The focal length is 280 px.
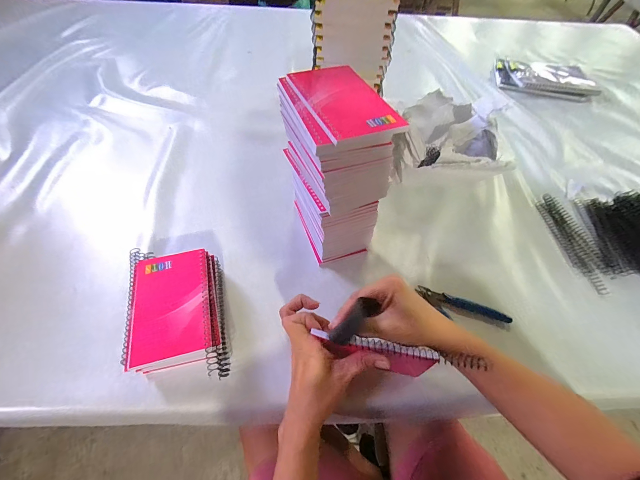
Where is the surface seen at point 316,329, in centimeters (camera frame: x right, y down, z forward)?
(-0.4, 9.4, 29.9)

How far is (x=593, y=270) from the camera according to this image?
438mm

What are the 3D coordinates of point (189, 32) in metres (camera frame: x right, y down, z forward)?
(-0.405, -0.646, 0.886)

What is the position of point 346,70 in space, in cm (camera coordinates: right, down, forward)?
(3.2, -20.2, 33.8)

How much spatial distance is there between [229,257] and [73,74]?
68.4cm

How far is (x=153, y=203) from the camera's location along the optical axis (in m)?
0.49

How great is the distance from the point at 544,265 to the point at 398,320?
0.31 meters

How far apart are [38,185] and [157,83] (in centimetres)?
39.2

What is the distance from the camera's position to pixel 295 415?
0.933 ft

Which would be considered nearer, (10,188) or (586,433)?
(586,433)

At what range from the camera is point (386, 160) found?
0.30 metres

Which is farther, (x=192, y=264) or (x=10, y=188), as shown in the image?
(x=10, y=188)

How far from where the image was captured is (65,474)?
33.52 inches

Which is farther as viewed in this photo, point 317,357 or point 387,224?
point 387,224

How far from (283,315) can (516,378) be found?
0.786ft

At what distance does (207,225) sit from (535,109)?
2.608 ft

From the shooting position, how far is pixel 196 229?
0.47 metres

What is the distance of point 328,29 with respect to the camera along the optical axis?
1.086ft

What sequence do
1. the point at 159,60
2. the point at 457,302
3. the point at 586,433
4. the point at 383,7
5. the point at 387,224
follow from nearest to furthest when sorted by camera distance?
1. the point at 586,433
2. the point at 383,7
3. the point at 457,302
4. the point at 387,224
5. the point at 159,60

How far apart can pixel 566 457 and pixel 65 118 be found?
944 millimetres

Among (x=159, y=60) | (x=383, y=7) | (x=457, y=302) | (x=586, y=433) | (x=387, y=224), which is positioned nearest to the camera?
(x=586, y=433)

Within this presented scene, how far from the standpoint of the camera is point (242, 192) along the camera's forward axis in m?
0.52

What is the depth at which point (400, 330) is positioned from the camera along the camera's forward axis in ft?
0.94
